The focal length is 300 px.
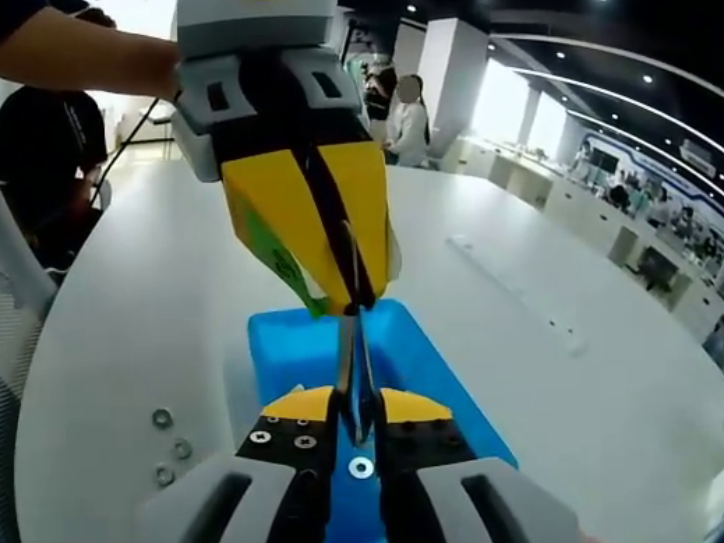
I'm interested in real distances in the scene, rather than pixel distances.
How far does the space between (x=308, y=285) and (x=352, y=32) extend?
205.8cm

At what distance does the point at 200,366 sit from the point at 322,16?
0.25m

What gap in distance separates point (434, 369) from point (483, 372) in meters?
0.09

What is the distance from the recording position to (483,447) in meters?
0.15

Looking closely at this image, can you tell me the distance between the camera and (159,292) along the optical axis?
0.25m

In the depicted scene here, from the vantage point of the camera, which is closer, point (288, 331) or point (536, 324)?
point (288, 331)

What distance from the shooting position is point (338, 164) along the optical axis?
0.271 feet

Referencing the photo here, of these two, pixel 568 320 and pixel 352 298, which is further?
pixel 568 320

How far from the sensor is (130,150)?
106.96 inches

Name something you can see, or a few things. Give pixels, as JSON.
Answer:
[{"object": "slim metal tweezers", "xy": [356, 363]}]

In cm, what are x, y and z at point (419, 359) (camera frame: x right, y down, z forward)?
(4.2, 6.5, 20.9)

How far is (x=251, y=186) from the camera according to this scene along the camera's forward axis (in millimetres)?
72

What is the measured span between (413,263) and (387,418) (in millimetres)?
329

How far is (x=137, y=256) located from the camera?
0.28 m

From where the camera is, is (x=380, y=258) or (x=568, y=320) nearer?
(x=380, y=258)

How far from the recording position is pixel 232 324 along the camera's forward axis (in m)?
0.24

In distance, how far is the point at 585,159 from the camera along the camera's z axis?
3.50 m

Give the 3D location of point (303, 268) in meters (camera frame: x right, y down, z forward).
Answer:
(-0.014, -0.001, 0.070)
